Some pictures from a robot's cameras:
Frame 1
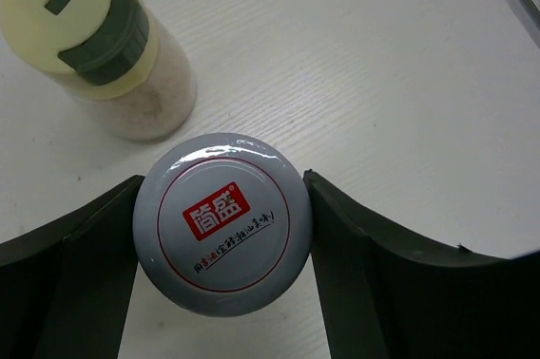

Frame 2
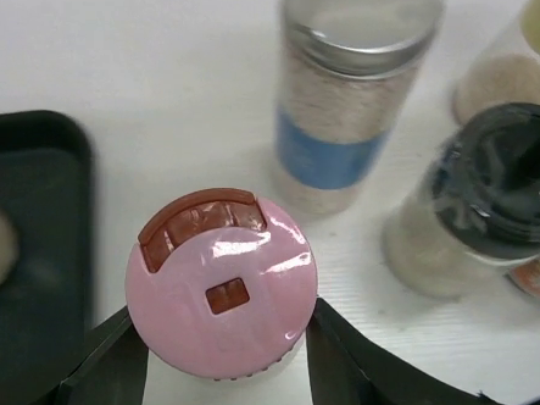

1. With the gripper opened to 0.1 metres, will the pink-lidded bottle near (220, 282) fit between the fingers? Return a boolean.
true
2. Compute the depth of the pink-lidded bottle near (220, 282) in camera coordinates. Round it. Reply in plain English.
0.12 metres from the camera.
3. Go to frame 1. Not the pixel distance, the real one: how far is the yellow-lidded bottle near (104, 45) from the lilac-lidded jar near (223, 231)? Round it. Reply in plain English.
I get 0.07 metres.
